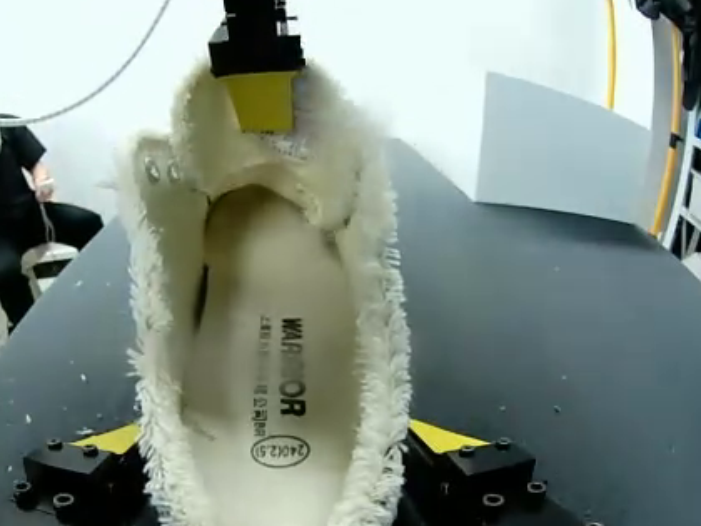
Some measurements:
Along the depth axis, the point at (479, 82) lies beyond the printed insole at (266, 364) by 19.7cm.
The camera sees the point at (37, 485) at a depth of 4.4cm.
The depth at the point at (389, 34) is 121.4cm.
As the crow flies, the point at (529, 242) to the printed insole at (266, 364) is 26.2cm.
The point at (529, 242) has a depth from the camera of 28.7cm.
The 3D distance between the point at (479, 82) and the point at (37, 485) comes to 41.4cm.
